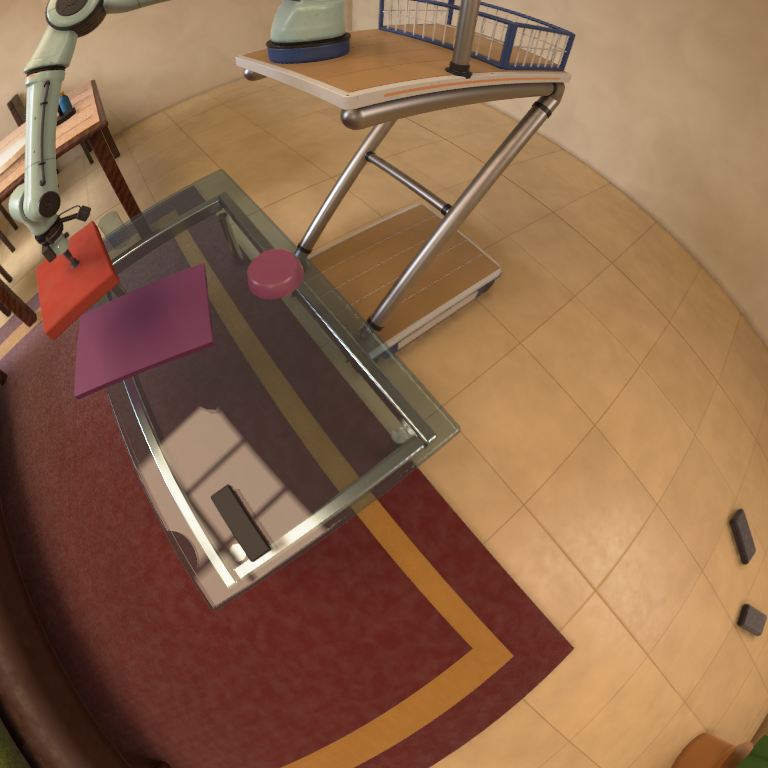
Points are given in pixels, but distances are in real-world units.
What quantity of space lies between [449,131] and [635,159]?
134.3 cm

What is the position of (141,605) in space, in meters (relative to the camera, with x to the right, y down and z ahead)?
(-0.829, 0.758, 0.887)

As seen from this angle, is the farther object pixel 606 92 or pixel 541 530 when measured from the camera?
pixel 606 92

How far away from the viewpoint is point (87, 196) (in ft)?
5.88

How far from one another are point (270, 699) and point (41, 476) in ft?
4.15

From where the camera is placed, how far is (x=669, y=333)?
1.48 meters

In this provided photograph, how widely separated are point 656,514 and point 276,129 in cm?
310.7

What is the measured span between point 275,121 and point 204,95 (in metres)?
1.34

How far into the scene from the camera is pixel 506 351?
1371mm

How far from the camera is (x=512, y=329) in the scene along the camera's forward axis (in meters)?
1.42

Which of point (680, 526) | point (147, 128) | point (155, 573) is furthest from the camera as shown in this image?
point (147, 128)

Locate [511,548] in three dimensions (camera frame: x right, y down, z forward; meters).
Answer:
(0.422, 0.544, 1.069)

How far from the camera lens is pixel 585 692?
831 mm

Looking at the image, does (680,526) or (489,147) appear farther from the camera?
(489,147)

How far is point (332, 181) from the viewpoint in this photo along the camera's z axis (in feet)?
5.80

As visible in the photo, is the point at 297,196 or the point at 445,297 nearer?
the point at 445,297

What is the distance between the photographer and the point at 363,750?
0.74 m

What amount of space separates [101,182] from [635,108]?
380.9 cm

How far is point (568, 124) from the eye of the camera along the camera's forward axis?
6.515 ft

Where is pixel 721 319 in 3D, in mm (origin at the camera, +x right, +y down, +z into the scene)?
(2145, -410, 1581)

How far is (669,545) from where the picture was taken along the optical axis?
1057mm

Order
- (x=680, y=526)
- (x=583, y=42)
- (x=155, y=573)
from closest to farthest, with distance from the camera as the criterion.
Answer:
(x=155, y=573), (x=680, y=526), (x=583, y=42)

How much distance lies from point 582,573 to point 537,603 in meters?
0.20
